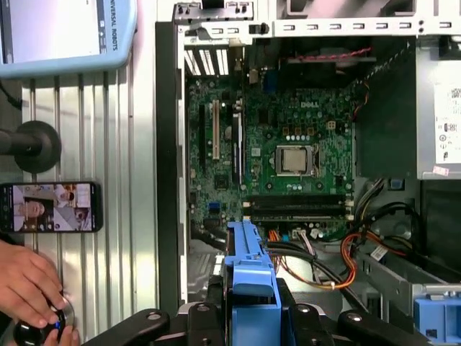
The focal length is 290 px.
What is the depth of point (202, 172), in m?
0.427
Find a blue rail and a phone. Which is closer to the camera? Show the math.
Blue rail: pixel (248, 263), depth ≈ 13.9 cm
Phone: pixel (50, 206), depth ≈ 44.0 cm
Depths: 13.9 < 44.0
Closer: blue rail
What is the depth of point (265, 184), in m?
0.426
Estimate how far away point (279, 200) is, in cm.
41.9
